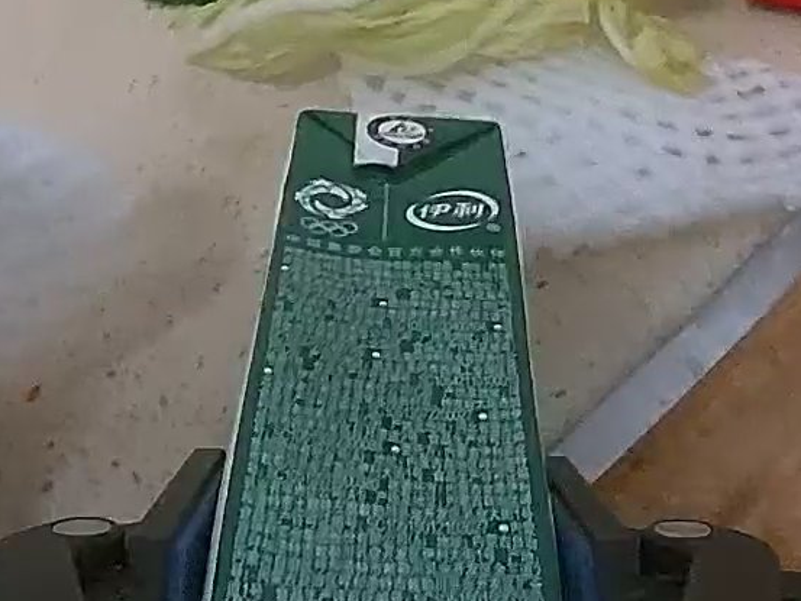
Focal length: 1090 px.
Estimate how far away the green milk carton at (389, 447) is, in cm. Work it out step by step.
Physical size ≈ 3.1 cm
Edge pixels: (228, 447), (542, 447)
Apparent size = 542 - 228 = 314 px
Depth = focal length · physical size / apparent size = 1090 · 3.1 / 314 = 10.8 cm
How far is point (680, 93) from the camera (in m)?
0.244
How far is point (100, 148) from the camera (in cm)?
27.8
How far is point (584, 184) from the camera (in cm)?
23.0
